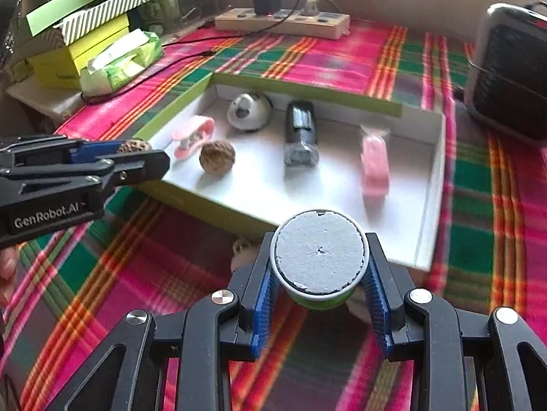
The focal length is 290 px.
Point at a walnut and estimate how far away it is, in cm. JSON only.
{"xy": [218, 155], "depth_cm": 21.9}
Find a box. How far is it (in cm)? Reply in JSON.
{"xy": [260, 193], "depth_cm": 21.8}
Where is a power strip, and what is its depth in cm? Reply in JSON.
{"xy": [239, 20], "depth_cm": 48.0}
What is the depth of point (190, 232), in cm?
19.4
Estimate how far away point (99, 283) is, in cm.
15.8
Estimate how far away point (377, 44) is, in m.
0.432
